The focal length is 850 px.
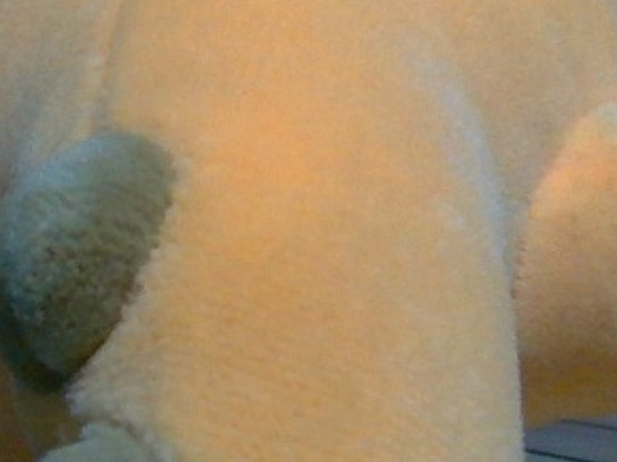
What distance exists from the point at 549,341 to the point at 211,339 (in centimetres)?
5.5

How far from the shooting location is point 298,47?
77 millimetres

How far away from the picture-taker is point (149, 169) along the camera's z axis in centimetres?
6.6

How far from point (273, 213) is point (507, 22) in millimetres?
51

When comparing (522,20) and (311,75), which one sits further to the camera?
(522,20)

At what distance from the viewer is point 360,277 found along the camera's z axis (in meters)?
0.07

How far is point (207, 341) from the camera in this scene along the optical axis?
0.06m

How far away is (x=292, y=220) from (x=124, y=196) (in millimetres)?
13

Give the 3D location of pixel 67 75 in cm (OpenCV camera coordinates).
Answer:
(-2.3, -1.5, 7.9)

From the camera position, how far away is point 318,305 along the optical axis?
64 mm

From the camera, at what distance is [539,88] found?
105mm

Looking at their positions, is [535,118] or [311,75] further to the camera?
[535,118]

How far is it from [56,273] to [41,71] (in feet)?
0.10

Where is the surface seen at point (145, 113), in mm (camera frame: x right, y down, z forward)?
(-14, -10, 71)

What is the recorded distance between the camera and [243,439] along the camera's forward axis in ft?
0.20

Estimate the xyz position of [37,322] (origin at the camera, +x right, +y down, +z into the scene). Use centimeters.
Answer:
(-2.0, 0.7, 6.1)

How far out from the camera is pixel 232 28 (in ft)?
0.26

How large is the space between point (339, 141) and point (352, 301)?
1.4cm

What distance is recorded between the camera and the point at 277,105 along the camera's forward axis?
0.07 m
